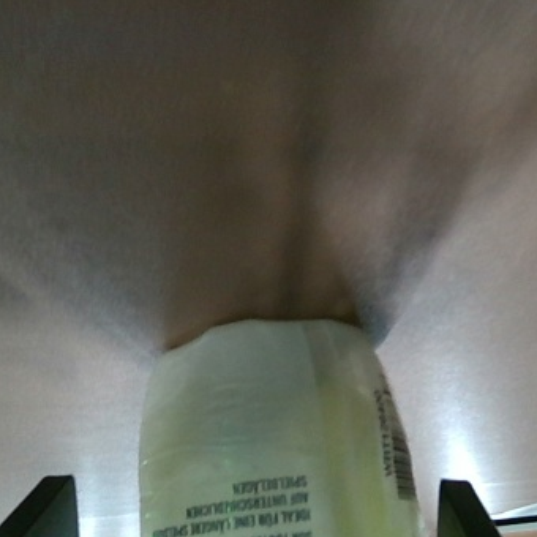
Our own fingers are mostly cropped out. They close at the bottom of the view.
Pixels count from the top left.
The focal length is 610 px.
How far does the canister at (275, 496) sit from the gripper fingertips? Distance is 0.035 m.
